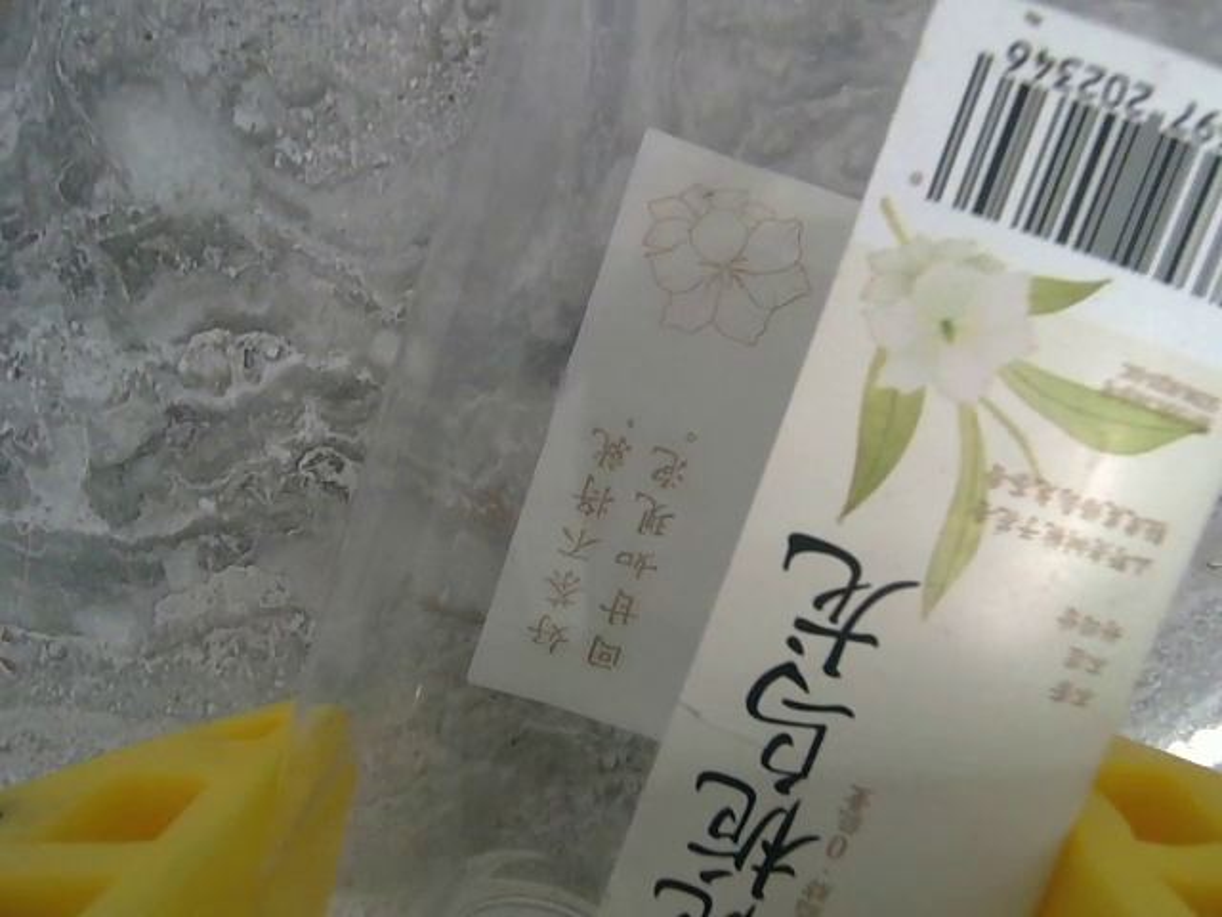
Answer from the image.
Question: need width of the white flower @ (722,256)
(in centimetres) Digits only.
Answer: 2.3

Question: Is the white flower @ (722,256) or the barcode @ (1075,172) the nearer one?
Answer: barcode

